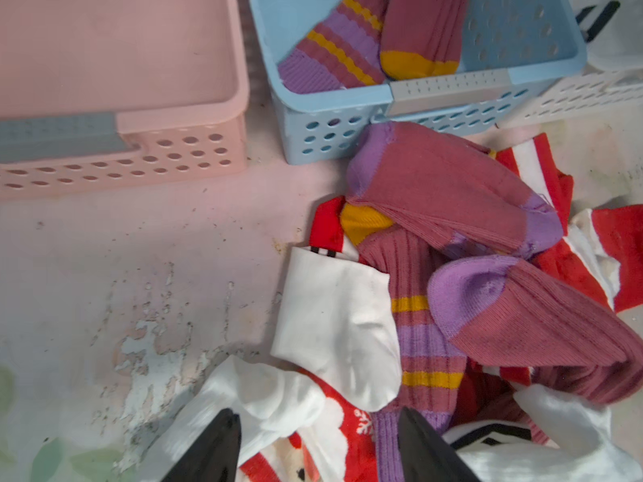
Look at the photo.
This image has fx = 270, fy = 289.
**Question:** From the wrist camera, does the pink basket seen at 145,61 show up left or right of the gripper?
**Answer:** left

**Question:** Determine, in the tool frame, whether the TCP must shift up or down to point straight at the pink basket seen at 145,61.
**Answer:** up

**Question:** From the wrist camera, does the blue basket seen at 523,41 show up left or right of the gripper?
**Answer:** right

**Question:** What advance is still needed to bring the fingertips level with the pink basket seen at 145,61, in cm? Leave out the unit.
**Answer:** 20.4

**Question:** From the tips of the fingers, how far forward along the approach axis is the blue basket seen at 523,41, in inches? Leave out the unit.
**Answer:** 7.7

